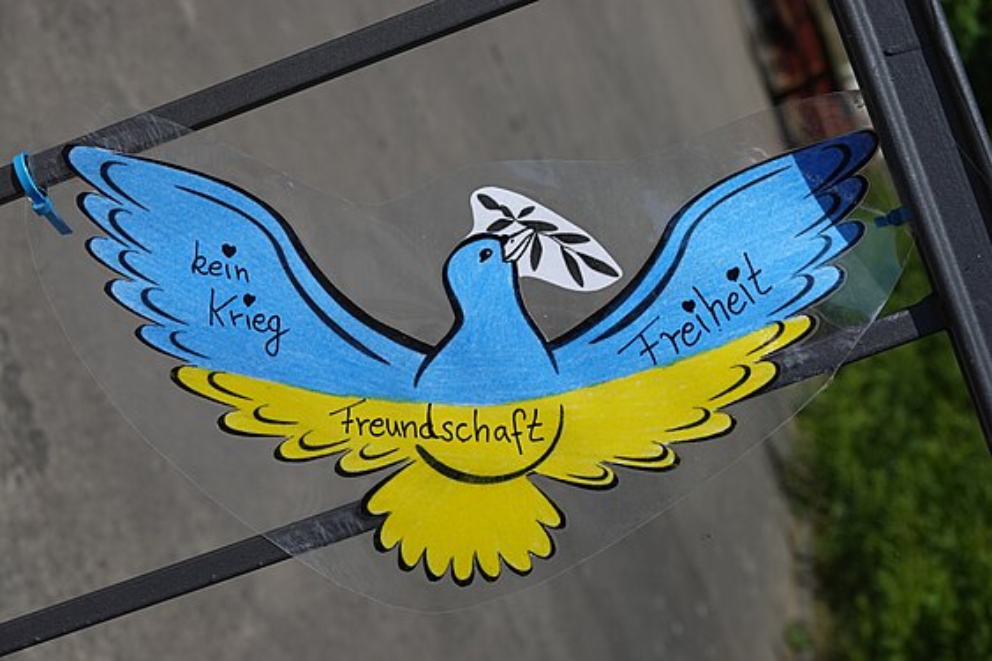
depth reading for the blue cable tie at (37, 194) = 76 cm
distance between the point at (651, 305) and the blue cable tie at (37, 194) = 21 cm
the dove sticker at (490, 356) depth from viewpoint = 74 cm
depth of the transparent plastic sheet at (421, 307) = 75 cm
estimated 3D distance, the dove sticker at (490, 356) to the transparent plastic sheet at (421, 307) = 3 cm
